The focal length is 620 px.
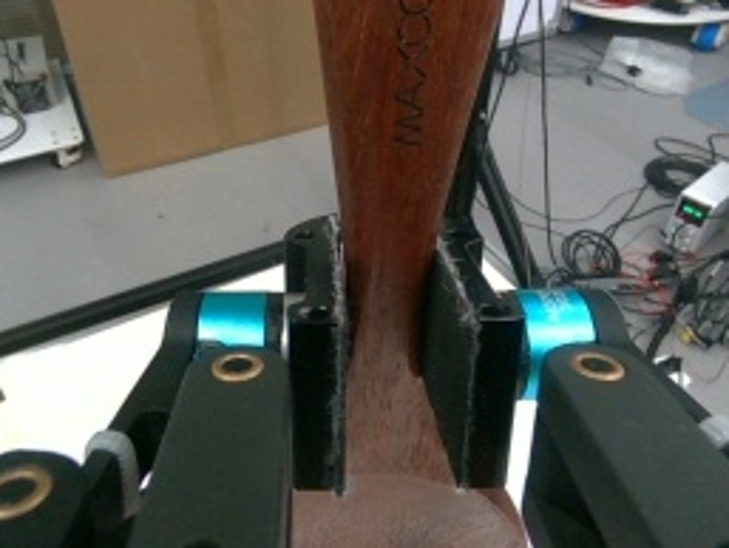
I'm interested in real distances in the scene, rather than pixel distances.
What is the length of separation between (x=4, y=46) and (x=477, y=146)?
5.373ft

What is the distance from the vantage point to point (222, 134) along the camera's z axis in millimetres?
1847

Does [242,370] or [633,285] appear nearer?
[242,370]

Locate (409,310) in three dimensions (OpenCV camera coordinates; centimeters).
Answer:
(0.7, 0.6, 9.6)

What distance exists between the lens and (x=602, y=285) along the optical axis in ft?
4.82

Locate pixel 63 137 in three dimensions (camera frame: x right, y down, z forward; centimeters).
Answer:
(-90.4, -40.9, 176.8)

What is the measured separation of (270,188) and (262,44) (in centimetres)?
41.9

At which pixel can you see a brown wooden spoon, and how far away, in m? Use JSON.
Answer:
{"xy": [409, 120], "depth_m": 0.076}

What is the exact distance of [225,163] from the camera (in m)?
1.82

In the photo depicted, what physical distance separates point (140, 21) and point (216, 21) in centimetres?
20.4

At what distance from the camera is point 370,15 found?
0.07m

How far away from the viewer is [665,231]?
1575 mm

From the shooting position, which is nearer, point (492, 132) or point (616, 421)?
point (616, 421)

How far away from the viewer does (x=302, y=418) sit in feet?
0.26

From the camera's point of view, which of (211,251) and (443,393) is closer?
(443,393)

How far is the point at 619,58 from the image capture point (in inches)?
92.36

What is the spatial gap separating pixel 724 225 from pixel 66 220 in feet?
5.49

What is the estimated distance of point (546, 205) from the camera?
1.73 metres
